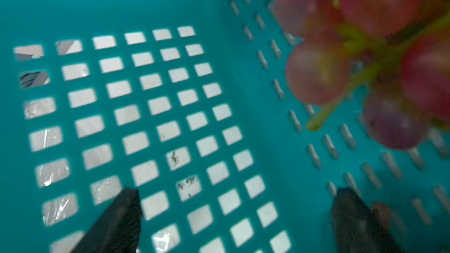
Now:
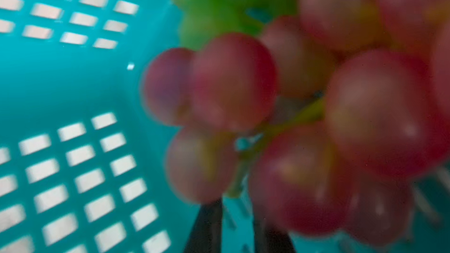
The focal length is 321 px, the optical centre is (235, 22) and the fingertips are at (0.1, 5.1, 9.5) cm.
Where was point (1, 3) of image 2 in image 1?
out of view
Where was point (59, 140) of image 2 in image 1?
[154, 39]
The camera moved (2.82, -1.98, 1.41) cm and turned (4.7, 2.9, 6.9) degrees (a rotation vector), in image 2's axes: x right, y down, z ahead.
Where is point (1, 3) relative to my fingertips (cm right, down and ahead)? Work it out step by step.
Same point in image 1: out of view, so can't triangulate
Depth ≈ 11.1 cm
Right of the camera = (x - centre x) · depth / focal length = (1 - 235) · 11.1 / 321 = -8.1 cm
Down from the camera = (y - centre y) · depth / focal length = (3 - 22) · 11.1 / 321 = -0.7 cm
From the fingertips = (right, down, depth) - fingertips = (-8.1, -0.7, 11.1) - (0.1, 5.1, 9.5) = (-8.2, -5.8, 1.6) cm
Would the fingertips close on that exact spot? no
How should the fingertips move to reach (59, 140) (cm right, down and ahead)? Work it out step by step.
Same point in image 1: (154, 39)
Lens distortion: small
Corrected for the turn = (154, 39) rotated by (-4.7, -2.9, -6.9) degrees = (140, 77)
Parallax in x = 140 - 59 = 81 px
Pixels from centre = 140 - 235 = -95 px
Depth = (focal length · move right - pixels from centre · move ahead) / parallax = (321 · 2.82 - (-95) · 1.41) / 81 = (905.22 - (-133.95)) / 81 = 1039.17 / 81 = 12.8 cm
Right of the camera ≈ -7.0 cm
Down from the camera ≈ 4.4 cm
From the fingertips = (right, down, depth) - fingertips = (-7.0, 4.4, 12.8) - (0.1, 5.1, 9.5) = (-7.1, -0.7, 3.3) cm
Would the fingertips close on that exact spot? no
